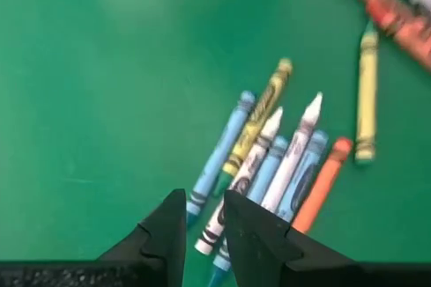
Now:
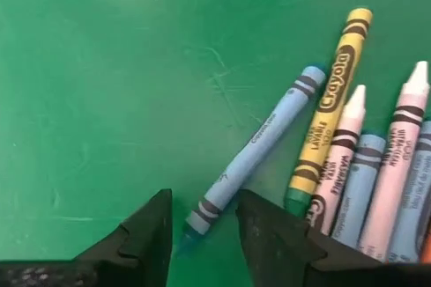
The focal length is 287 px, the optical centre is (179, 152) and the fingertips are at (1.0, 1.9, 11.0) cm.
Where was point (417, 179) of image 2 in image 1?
[299, 166]
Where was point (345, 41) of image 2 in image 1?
[271, 82]
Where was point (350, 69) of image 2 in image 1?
[270, 100]
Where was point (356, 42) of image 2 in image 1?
[278, 83]
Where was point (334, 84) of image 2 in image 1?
[259, 109]
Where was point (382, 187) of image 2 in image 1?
[280, 170]
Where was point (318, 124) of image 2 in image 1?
[245, 132]
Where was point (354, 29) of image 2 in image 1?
[278, 76]
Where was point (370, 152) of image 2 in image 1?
[276, 150]
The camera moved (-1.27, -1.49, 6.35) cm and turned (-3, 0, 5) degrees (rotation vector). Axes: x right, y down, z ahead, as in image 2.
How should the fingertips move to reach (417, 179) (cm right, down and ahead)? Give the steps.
Match in image 1: (299, 166)
Lens distortion: small
Without the rotation = (299, 166) rotated by (3, 0, -5) degrees = (299, 140)
Shift in x = 299 - 417 = -118 px
Pixels from centre = 299 - 179 = 120 px
Depth = (focal length × move right - pixels from centre × move ahead) / shift = (287 × (-1.27) - 120 × 6.35) / (-118) = (-364.49 - 762) / (-118) = -1126.49 / (-118) = 9.5 cm
Right of the camera ≈ 8.0 cm
Down from the camera ≈ 0.9 cm
Offset = (right, down, depth) - fingertips = (8.0, 0.9, 9.5) - (1.0, 1.9, 11.0) = (7.0, -1.0, -1.5) cm
Between the fingers? no
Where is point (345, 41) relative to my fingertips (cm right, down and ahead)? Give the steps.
Match in image 1: (271, 82)
Lens distortion: small
Without the rotation = (271, 82) rotated by (3, 0, -5) degrees = (265, 58)
Shift in x = 265 - 345 = -80 px
Pixels from centre = 265 - 179 = 86 px
Depth = (focal length × move right - pixels from centre × move ahead) / shift = (287 × (-1.27) - 86 × 6.35) / (-80) = (-364.49 - 546.1) / (-80) = -910.59 / (-80) = 11.4 cm
Right of the camera = (x - centre x) × depth / focal length = (345 - 179) × 11.4 / 287 = 6.6 cm
Down from the camera = (y - centre y) × depth / focal length = (41 - 152) × 11.4 / 287 = -4.4 cm
Offset = (right, down, depth) - fingertips = (6.6, -4.4, 11.4) - (1.0, 1.9, 11.0) = (5.6, -6.3, 0.4) cm
Between the fingers? no
